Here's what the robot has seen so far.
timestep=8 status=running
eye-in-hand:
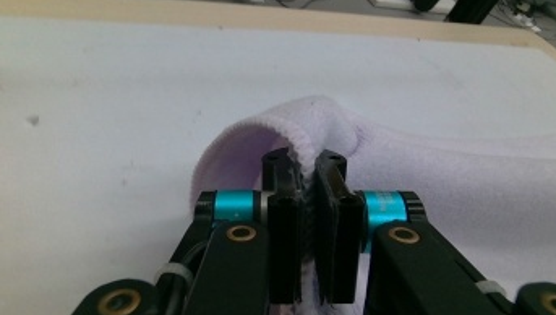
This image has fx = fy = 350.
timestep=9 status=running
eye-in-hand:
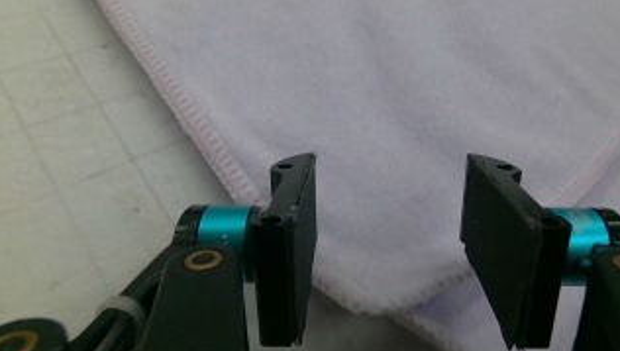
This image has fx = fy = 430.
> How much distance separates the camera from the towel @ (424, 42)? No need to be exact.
18 centimetres
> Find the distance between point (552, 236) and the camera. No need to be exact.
7 centimetres
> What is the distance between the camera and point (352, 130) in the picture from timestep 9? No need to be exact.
15 centimetres
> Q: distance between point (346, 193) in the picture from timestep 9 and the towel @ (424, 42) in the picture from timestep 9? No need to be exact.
9 centimetres
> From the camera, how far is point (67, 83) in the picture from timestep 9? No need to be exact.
14 centimetres
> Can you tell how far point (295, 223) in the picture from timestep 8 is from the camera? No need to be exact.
8 centimetres
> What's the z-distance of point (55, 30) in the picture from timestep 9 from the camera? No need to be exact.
15 centimetres
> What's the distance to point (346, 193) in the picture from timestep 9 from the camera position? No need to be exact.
12 centimetres
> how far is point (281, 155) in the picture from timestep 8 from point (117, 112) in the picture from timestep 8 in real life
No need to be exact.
13 centimetres
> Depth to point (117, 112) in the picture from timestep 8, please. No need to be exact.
19 centimetres
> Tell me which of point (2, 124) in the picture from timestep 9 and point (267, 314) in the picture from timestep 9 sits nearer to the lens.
point (267, 314) in the picture from timestep 9
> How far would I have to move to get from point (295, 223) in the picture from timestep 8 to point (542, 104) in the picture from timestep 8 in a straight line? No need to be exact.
36 centimetres
